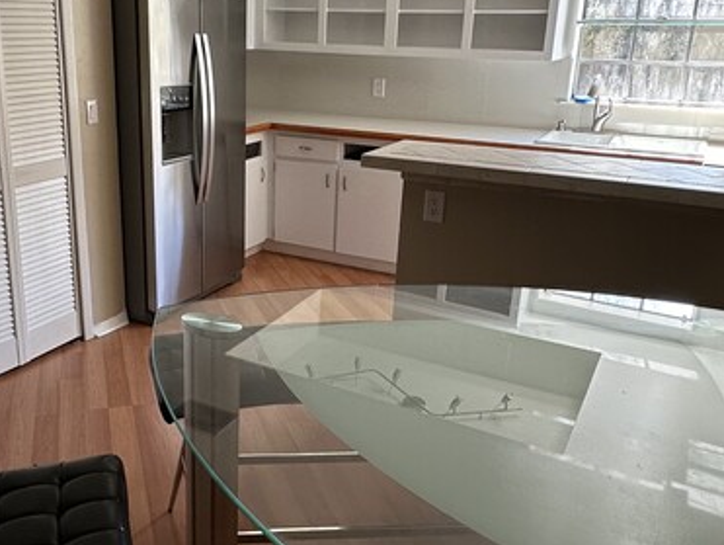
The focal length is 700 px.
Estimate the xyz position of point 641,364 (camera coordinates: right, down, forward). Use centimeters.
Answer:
(67, 22, 184)

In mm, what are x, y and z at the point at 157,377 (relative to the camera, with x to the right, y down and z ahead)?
(-467, 238, 1540)

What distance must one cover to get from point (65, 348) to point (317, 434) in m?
2.20

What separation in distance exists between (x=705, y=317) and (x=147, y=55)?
249cm

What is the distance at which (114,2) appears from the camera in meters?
3.14

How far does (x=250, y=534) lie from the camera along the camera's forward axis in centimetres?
181

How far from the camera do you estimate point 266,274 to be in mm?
4429

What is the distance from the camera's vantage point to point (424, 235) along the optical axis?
239 cm

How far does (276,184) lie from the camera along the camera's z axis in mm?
4603

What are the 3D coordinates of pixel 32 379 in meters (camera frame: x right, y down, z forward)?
(-1.47, 0.48, 2.95)

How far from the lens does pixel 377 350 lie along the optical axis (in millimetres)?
1861

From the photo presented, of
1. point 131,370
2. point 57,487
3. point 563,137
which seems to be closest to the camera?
point 57,487

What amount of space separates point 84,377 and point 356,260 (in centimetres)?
206

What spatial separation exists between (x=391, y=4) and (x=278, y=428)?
3600 mm

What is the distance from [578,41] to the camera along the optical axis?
4.39 meters

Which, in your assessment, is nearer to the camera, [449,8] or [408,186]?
[408,186]

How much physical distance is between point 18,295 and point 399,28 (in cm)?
297

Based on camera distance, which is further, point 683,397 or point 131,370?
point 131,370

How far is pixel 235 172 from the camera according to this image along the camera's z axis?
13.0 feet

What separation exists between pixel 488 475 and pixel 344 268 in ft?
10.8

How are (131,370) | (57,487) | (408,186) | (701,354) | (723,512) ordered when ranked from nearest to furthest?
(723,512), (57,487), (701,354), (408,186), (131,370)

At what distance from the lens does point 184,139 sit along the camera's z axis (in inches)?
138

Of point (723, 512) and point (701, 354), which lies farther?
point (701, 354)
